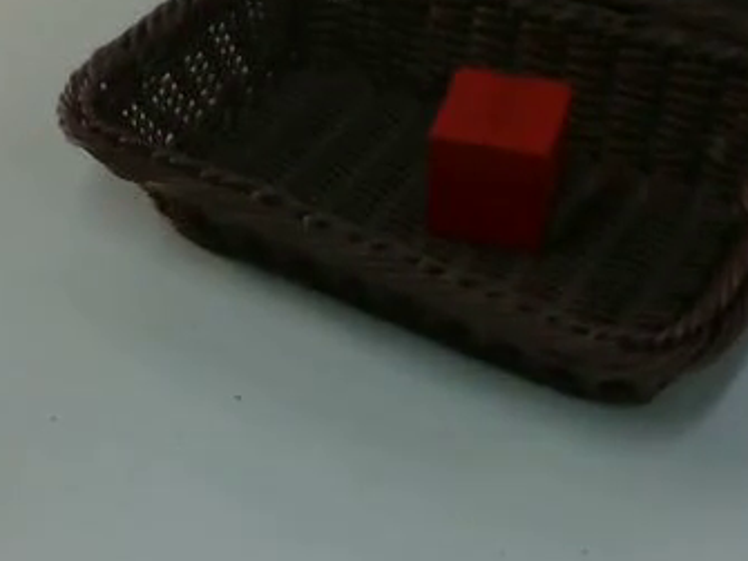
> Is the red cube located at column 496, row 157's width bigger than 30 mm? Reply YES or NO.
YES
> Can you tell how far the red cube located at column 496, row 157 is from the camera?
534 mm, roughly.
